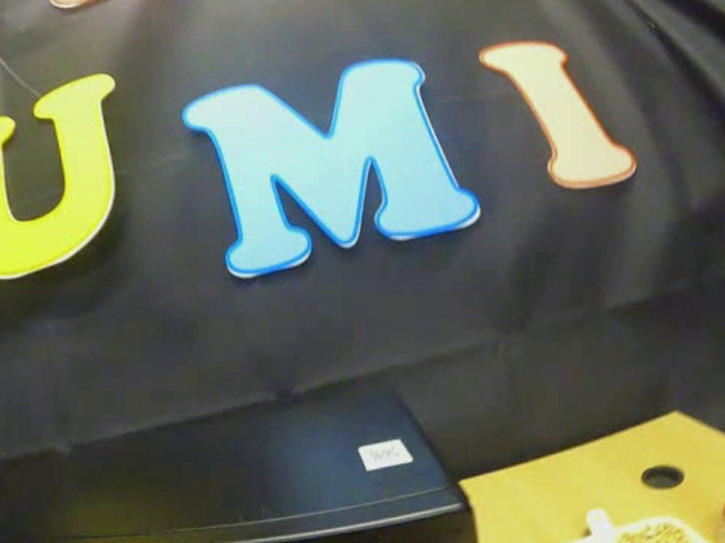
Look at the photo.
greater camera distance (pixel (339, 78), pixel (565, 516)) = pixel (339, 78)
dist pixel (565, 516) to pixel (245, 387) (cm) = 41.2
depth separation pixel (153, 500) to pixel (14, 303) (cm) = 29.2
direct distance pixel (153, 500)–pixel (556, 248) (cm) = 58.1
